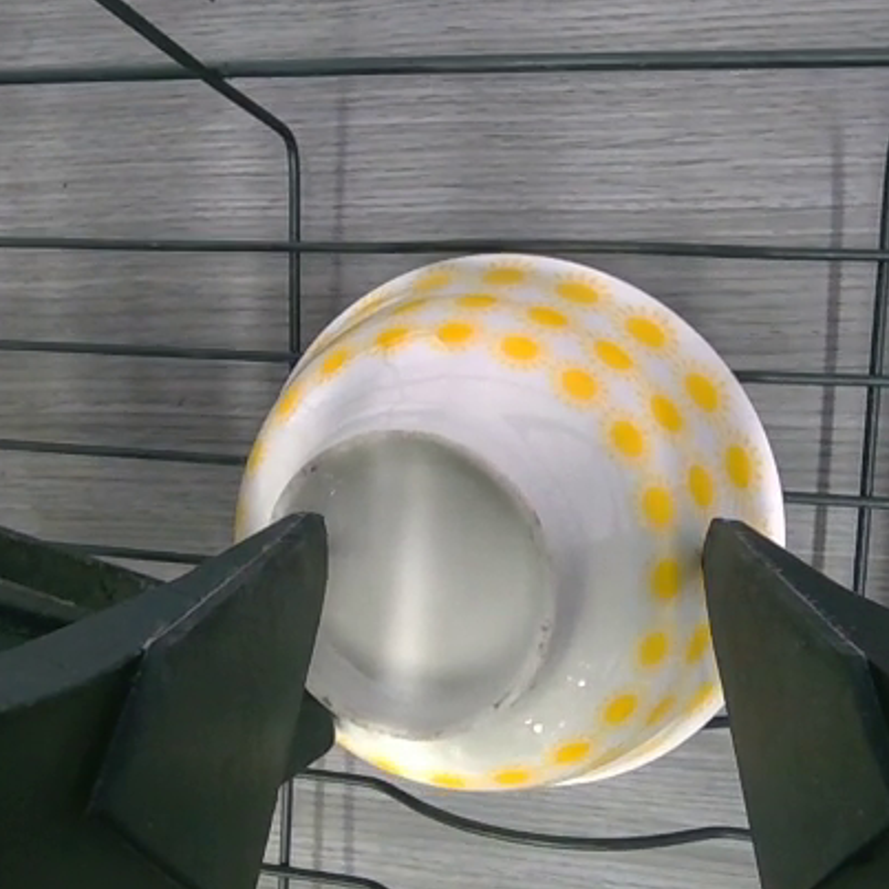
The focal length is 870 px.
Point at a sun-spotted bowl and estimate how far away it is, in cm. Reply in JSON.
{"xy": [515, 440], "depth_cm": 14.0}
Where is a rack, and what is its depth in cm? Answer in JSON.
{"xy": [887, 252], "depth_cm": 20.0}
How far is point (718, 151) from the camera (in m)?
0.207
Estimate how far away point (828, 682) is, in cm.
9.0
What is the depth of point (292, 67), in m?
0.224
